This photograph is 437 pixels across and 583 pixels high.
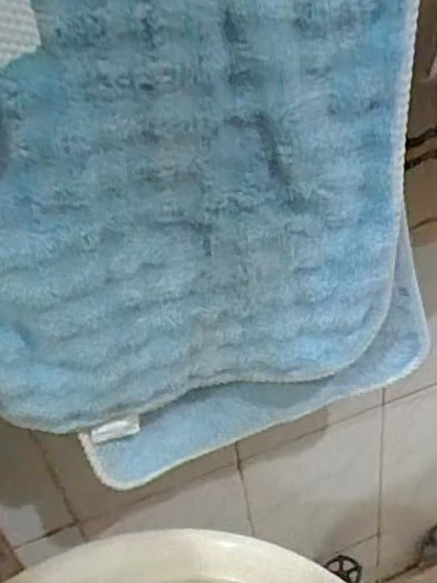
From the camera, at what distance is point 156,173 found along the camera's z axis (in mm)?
440

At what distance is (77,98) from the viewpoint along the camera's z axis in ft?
1.31

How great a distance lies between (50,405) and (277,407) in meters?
0.21

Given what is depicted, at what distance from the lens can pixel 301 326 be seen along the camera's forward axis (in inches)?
21.08

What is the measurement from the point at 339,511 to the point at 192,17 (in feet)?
2.48

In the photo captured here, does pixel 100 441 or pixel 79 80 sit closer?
pixel 79 80

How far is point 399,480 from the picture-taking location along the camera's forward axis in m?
0.97

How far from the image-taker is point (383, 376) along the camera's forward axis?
63.0 centimetres

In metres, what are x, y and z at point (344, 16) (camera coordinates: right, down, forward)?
(0.074, -0.158, 0.421)

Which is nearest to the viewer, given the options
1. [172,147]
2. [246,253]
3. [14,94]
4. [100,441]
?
[14,94]

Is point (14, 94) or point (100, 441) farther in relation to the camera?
point (100, 441)

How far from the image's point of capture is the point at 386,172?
19.08 inches

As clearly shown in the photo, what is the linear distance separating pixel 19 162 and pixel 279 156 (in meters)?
0.16

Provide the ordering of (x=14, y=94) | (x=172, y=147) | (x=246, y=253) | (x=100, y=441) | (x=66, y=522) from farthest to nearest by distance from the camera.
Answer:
(x=66, y=522), (x=100, y=441), (x=246, y=253), (x=172, y=147), (x=14, y=94)

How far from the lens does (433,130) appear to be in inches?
21.96

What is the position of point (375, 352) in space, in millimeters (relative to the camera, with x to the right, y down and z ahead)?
(143, 55, 612)

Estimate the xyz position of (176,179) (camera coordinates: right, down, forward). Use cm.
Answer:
(-2.5, -6.8, 44.5)

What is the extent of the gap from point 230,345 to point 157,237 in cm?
11.1

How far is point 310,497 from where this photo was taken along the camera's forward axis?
91.7cm

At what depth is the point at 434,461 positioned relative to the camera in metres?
0.97

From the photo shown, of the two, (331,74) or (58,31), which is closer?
(58,31)

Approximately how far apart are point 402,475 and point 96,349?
0.65 metres

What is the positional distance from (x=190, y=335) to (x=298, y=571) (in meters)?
0.22
